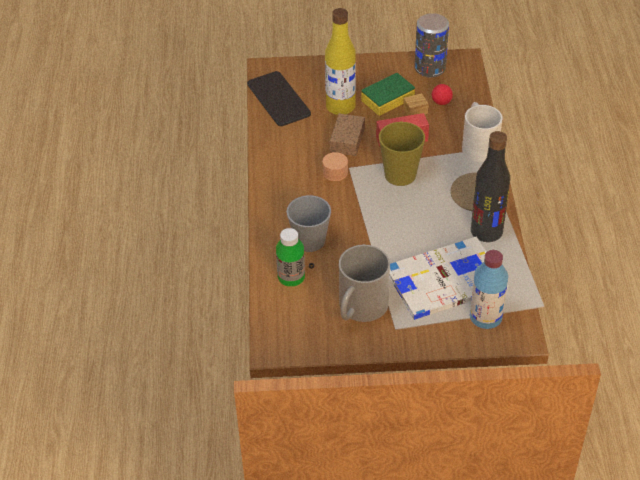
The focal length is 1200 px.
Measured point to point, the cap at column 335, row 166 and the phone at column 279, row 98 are 0.26 m apart.
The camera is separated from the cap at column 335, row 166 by 2.29 m.
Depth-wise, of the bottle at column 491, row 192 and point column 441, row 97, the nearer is the bottle at column 491, row 192.
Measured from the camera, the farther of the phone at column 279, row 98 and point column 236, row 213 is point column 236, row 213.
